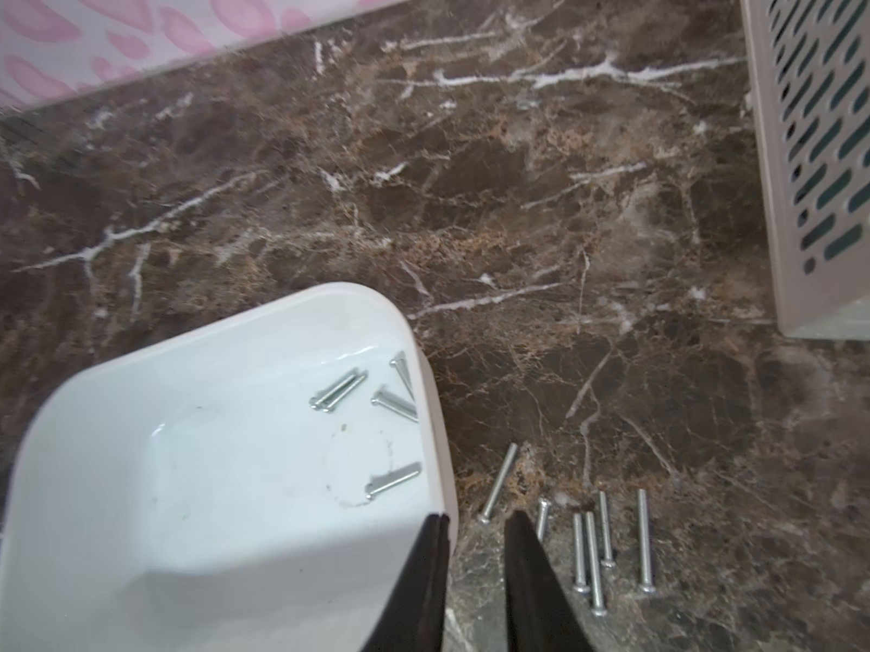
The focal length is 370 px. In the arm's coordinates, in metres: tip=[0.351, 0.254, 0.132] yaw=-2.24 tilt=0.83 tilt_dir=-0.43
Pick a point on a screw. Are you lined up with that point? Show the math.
Screw: at (511, 451)
Going straight down, the gripper lands at: (525, 500)
Gap right in the image ≈ -0.006 m
Gap up in the image ≈ 0.023 m
Image right, in the arm's axes = (cos(yaw), sin(yaw)) = (cos(-2.24), sin(-2.24)) = (-0.620, -0.784)
Image up, in the arm's axes = (-sin(yaw), cos(yaw)) = (0.784, -0.620)
Move = gap right * image right + gap up * image up = -0.006 * (-0.620, -0.784) + 0.023 * (0.784, -0.620) = (0.022, -0.010) m
New position = tip + move = (0.351, 0.254) + (0.022, -0.010) = (0.373, 0.244) m
Length of the move = sqrt(0.022^2 + (-0.010)^2) = 0.024 m
Lined up (within 0.02 m)? 0.024 >= 0.02, so no
